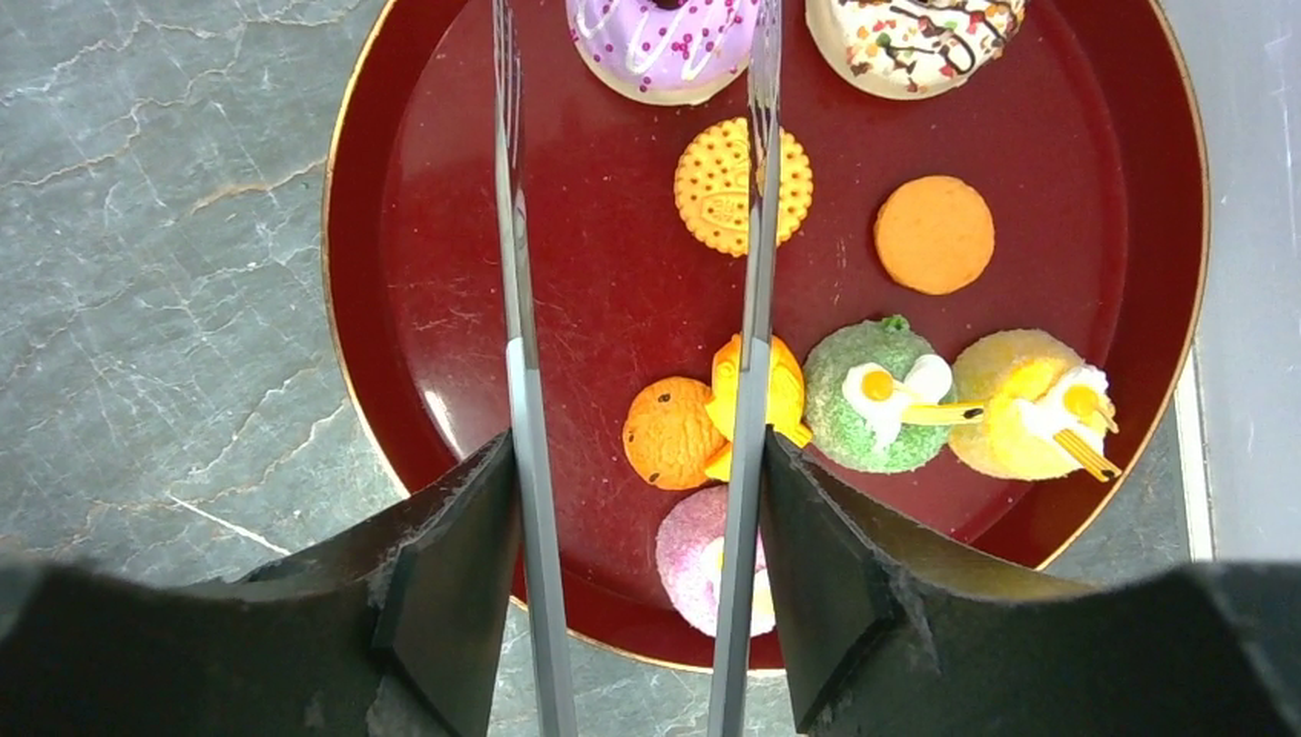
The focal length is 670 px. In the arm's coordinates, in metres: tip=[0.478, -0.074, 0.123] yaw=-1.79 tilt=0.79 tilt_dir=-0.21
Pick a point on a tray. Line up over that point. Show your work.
Tray: pixel (1068, 131)
Going straight down, the gripper lands at: (646, 389)
Offset right in the image: about 0.153 m
Offset up in the image: about 0.095 m
Image right, in the arm's axes = (cos(yaw), sin(yaw)) = (cos(-1.79), sin(-1.79)) = (-0.217, -0.976)
Image up, in the arm's axes = (-sin(yaw), cos(yaw)) = (0.976, -0.217)
Move = offset right * image right + offset up * image up = 0.153 * (-0.217, -0.976) + 0.095 * (0.976, -0.217) = (0.060, -0.170) m
Target = tip + move = (0.478, -0.074) + (0.060, -0.170) = (0.538, -0.244) m
Distance to move = sqrt(0.060^2 + (-0.170)^2) = 0.180 m
Lined up before the move (within 0.02 m)? 0.180 >= 0.02, so no
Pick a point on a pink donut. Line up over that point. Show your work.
Pink donut: pixel (666, 46)
Going straight down, the gripper lands at: (646, 389)
Offset right in the image: about 0.007 m
Offset up in the image: about 0.115 m
Image right, in the arm's axes = (cos(yaw), sin(yaw)) = (cos(-1.79), sin(-1.79)) = (-0.217, -0.976)
Image up, in the arm's axes = (-sin(yaw), cos(yaw)) = (0.976, -0.217)
Move = offset right * image right + offset up * image up = 0.007 * (-0.217, -0.976) + 0.115 * (0.976, -0.217) = (0.111, -0.032) m
Target = tip + move = (0.478, -0.074) + (0.111, -0.032) = (0.589, -0.106) m
Distance to move = sqrt(0.111^2 + (-0.032)^2) = 0.116 m
Lined up before the move (within 0.02 m)? 0.116 >= 0.02, so no
